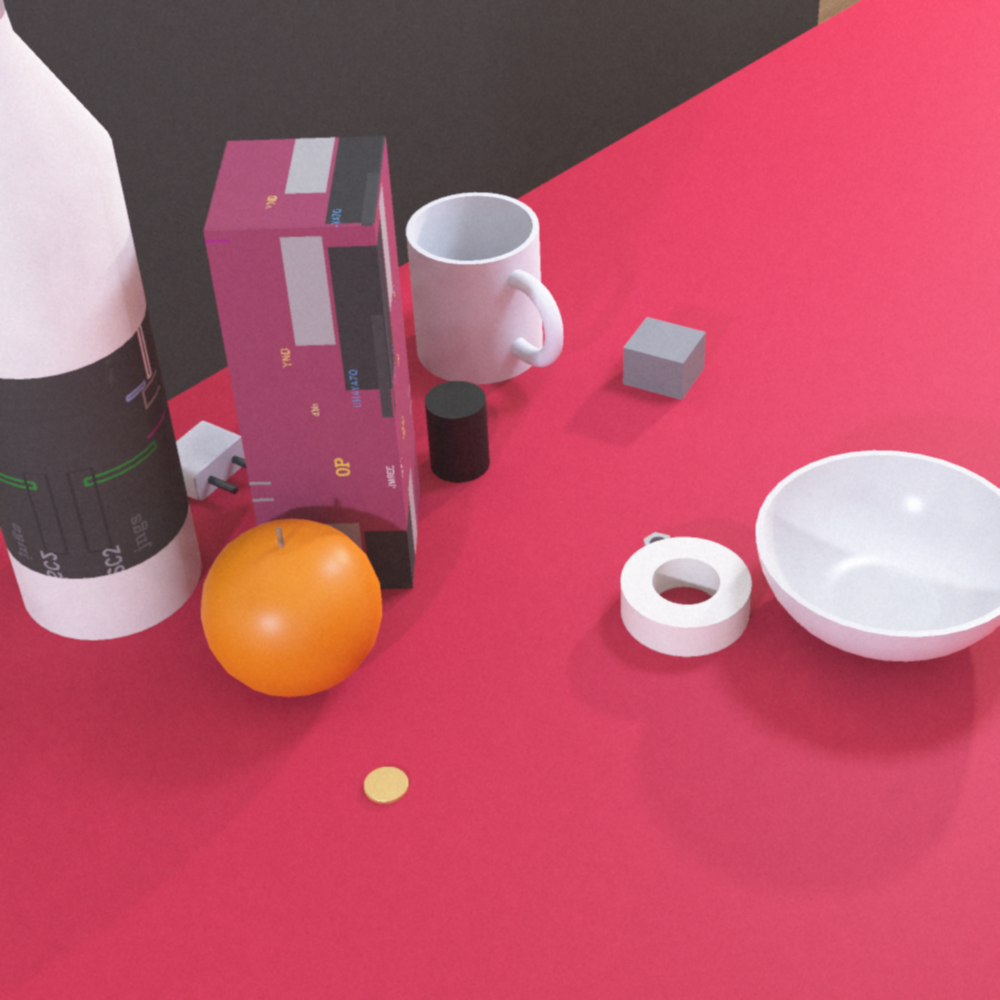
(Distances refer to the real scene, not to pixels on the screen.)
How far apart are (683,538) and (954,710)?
15.0 cm

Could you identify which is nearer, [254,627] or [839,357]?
[254,627]

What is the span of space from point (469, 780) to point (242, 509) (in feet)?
0.717

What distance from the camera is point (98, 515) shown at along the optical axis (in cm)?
77.4

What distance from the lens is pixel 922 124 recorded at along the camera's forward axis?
45.49 inches

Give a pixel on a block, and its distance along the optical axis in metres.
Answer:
[664,358], 0.930 metres

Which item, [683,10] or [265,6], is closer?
[265,6]

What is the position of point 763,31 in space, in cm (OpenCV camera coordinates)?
(27.2, -48.4, 179.0)

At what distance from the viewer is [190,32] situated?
1.258m

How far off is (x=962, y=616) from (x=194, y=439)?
39.6 cm

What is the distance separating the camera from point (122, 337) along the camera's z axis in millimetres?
734

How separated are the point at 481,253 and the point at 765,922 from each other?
0.444 meters

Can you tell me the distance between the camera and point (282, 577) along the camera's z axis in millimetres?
744

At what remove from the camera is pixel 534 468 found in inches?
35.57

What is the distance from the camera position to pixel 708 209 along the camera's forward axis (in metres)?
1.087

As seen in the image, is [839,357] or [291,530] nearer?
[291,530]

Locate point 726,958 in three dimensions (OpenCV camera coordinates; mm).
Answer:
(88, 179, 674)

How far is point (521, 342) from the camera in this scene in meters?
0.948

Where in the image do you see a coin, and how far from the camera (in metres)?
[386, 785], 0.745 metres
